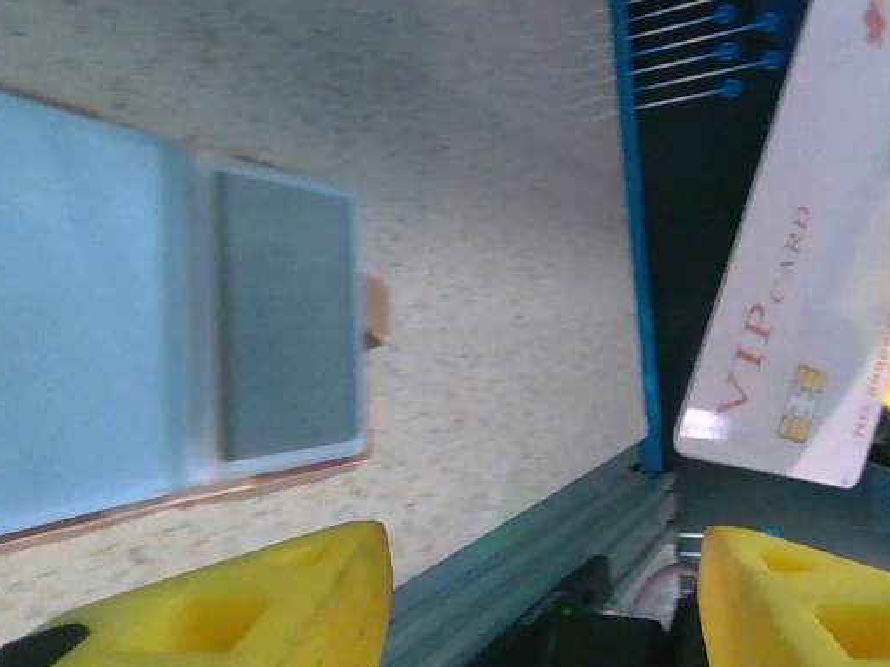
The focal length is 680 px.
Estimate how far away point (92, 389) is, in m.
0.161
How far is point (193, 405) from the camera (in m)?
0.185
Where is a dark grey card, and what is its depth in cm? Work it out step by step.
Position in the image: (289, 316)
Opposite edges: (286, 182), (295, 450)
Span in the image = √((295 - 286)² + (450 - 182)²) = 268 px
Physical span ≈ 8.6 cm
Depth = focal length · physical span / span in the image = 680 · 8.6 / 268 = 21.8 cm
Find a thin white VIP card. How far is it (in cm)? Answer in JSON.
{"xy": [838, 230], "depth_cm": 9.7}
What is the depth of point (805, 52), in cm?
8.5
